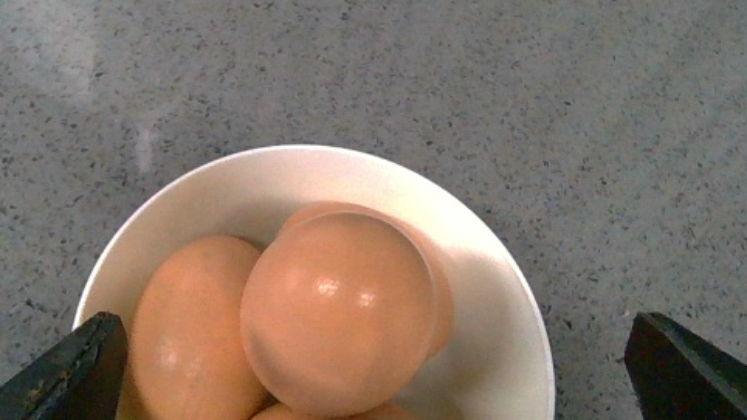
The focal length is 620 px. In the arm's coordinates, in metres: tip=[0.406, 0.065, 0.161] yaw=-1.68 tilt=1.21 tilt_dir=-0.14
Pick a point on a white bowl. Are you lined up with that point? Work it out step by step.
White bowl: at (506, 324)
Going straight down, the gripper lands at: (332, 406)
Error right in the picture ≈ 0.049 m
Error up in the picture ≈ 0.032 m
Picture right, in the arm's axes = (cos(yaw), sin(yaw)) = (cos(-1.68), sin(-1.68)) = (-0.109, -0.994)
Picture up, in the arm's axes = (-sin(yaw), cos(yaw)) = (0.994, -0.109)
Move = error right · picture right + error up · picture up = 0.049 · (-0.109, -0.994) + 0.032 · (0.994, -0.109) = (0.026, -0.052) m
Target = tip + move = (0.406, 0.065) + (0.026, -0.052) = (0.432, 0.013) m
Length of the move = √(0.026² + (-0.052)²) = 0.058 m
Lined up (within 0.02 m)? 0.058 ≥ 0.02, so no
